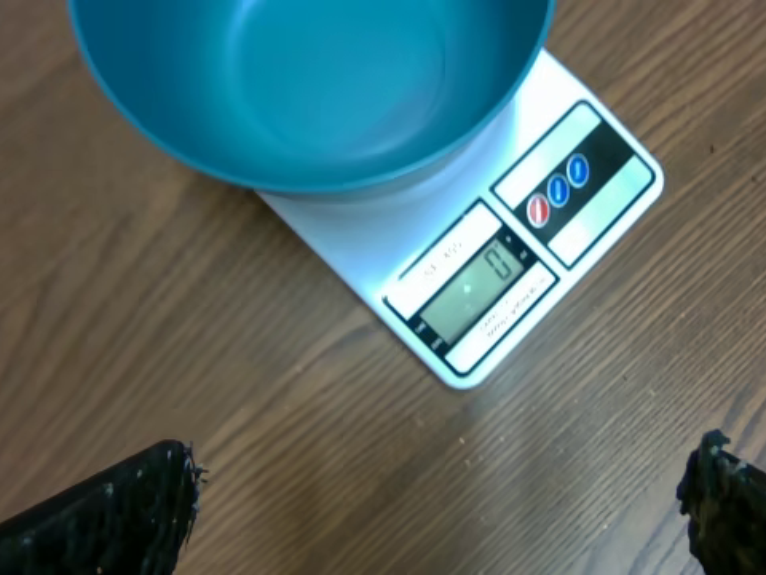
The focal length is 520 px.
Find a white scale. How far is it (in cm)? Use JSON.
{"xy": [461, 253], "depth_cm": 24.5}
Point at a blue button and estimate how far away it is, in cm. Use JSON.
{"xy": [578, 170], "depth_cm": 25.4}
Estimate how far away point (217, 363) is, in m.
0.256
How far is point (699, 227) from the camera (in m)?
0.271
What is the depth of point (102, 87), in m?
0.165
